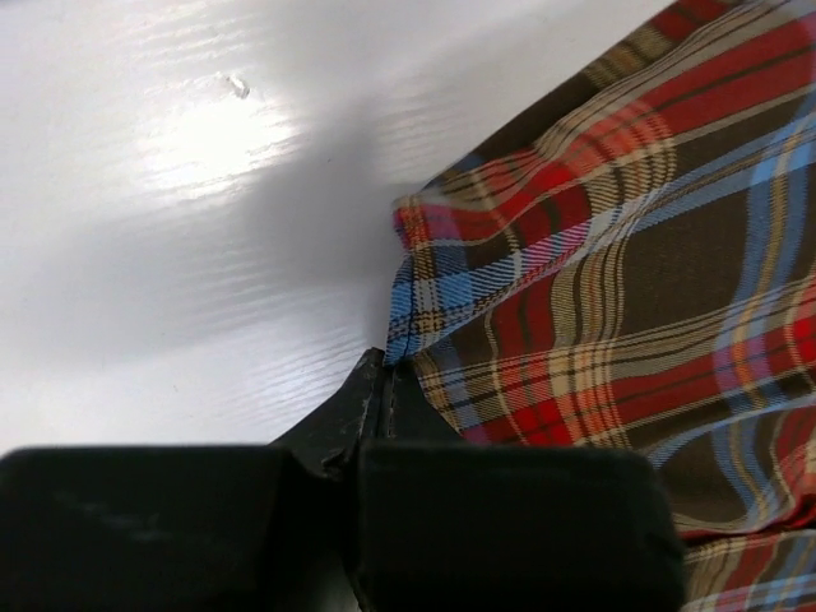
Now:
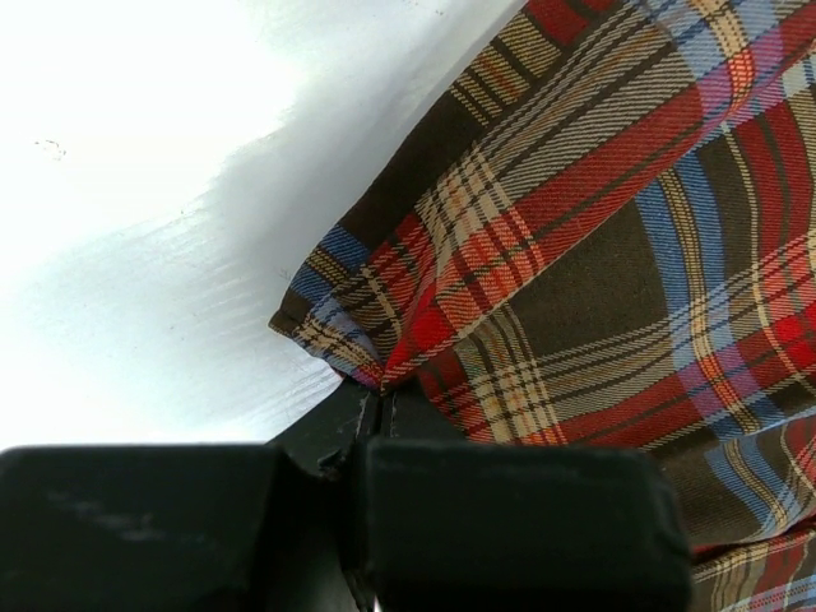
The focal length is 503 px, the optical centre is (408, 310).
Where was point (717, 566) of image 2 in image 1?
[701, 551]
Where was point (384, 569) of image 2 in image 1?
on the gripper
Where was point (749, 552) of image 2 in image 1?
[729, 543]
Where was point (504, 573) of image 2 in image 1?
on the gripper
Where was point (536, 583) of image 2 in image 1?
on the gripper
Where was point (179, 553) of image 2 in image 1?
on the gripper
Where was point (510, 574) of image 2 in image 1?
on the gripper
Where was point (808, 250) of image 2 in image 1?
out of view
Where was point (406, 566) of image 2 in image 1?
on the gripper
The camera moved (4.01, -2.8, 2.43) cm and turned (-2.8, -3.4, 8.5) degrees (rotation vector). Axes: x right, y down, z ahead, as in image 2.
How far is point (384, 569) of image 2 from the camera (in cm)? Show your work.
Same point in image 1: it moves with the camera, so can't triangulate
Depth by eye ≈ 2.9 cm
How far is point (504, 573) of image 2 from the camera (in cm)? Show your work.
Same point in image 1: it moves with the camera, so can't triangulate
Depth by eye ≈ 2.9 cm
